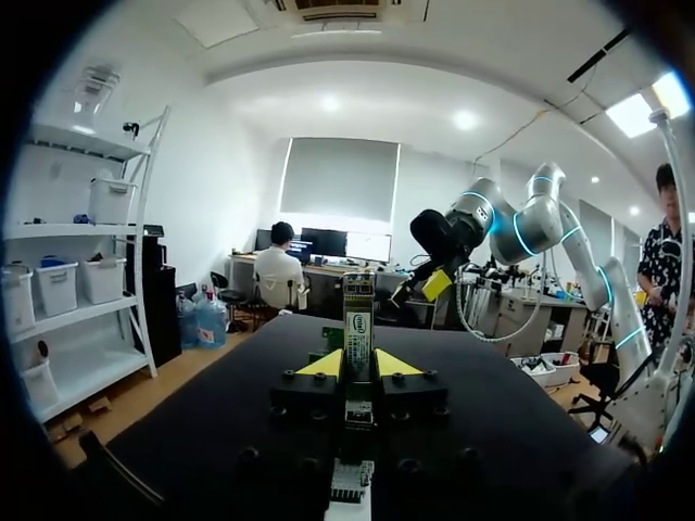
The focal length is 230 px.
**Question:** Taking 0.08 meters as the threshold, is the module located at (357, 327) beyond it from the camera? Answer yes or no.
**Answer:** Yes

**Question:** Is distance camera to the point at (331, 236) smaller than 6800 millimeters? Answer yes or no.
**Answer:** Yes

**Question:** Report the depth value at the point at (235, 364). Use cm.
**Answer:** Estimated at 36.8 centimeters.

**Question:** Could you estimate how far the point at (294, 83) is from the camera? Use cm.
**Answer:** Approximately 175.5 centimeters.

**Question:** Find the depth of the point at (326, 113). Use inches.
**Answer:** Approximately 93.7 inches.

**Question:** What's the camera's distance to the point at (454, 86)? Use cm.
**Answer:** 153.3 centimeters, roughly.

